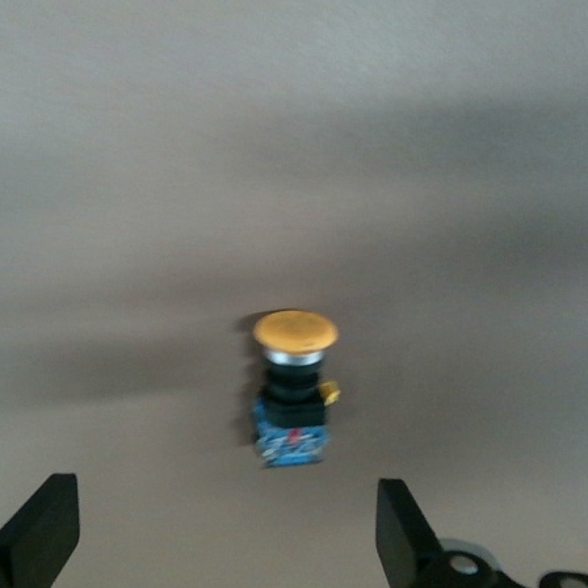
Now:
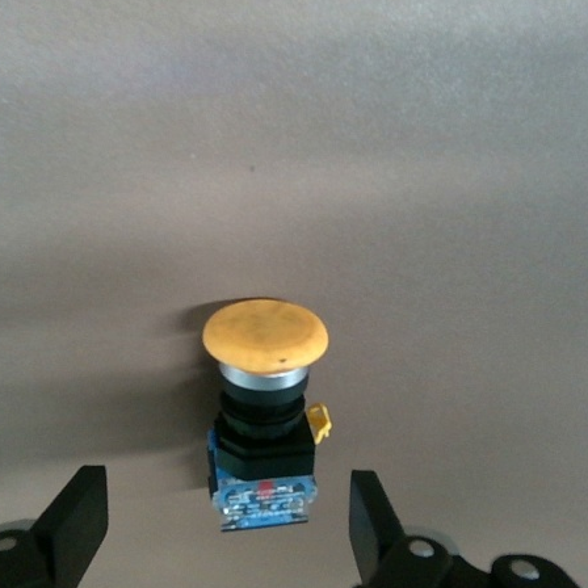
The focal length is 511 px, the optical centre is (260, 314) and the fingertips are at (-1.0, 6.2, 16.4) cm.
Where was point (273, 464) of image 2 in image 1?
[300, 416]
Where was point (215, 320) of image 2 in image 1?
[262, 323]
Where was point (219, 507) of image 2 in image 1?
[261, 449]
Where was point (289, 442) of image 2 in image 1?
[309, 402]
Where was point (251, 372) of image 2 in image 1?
[286, 352]
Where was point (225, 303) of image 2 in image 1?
[265, 313]
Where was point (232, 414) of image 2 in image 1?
[274, 381]
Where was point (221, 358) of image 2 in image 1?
[266, 345]
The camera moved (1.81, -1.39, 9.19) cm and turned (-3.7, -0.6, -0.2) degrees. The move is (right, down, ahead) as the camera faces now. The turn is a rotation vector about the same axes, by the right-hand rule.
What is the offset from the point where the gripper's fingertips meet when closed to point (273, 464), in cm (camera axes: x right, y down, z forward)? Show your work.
In image 1: (300, 416)
Lens distortion: small
Without the rotation = (300, 416) rotated by (3.7, 0.6, 0.2) degrees = (305, 382)
Parallax in y = 382 − 464 = -82 px
Pixels from centre = 382 − 314 = 68 px
Depth = (focal length × move down − pixels from centre × move ahead) ÷ parallax = (511 × (-1.39) − 68 × 9.19) ÷ (-82) = (-710.29 − 624.92) ÷ (-82) = -1335.21 ÷ (-82) = 16.3 cm
Right of the camera = (x − centre x) × depth ÷ focal length = (273 − 260) × 16.3 ÷ 511 = 0.4 cm
Down from the camera = (y − centre y) × depth ÷ focal length = (464 − 314) × 16.3 ÷ 511 = 4.8 cm
From the fingertips = (right, down, depth) − fingertips = (0.4, 4.8, 16.3) − (-1.0, 6.2, 16.4) = (1.4, -1.4, -0.1) cm
Between the fingers? maybe
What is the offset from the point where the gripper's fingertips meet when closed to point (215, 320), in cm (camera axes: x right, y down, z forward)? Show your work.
In image 1: (262, 323)
Lens distortion: small
Without the rotation = (262, 323) rotated by (3.7, 0.6, 0.2) degrees = (267, 290)
Parallax in x = 267 − 215 = 52 px
Pixels from centre = 267 − 260 = 7 px
Depth = (focal length × move right − pixels from centre × move ahead) ÷ parallax = (511 × 1.81 − 7 × 9.19) ÷ 52 = (924.91 − 64.33) ÷ 52 = 860.58 ÷ 52 = 16.5 cm
Right of the camera = (x − centre x) × depth ÷ focal length = (215 − 260) × 16.5 ÷ 511 = -1.5 cm
Down from the camera = (y − centre y) × depth ÷ focal length = (320 − 314) × 16.5 ÷ 511 = 0.2 cm
From the fingertips = (right, down, depth) − fingertips = (-1.5, 0.2, 16.5) − (-1.0, 6.2, 16.4) = (-0.5, -6.0, 0.1) cm
Between the fingers? no
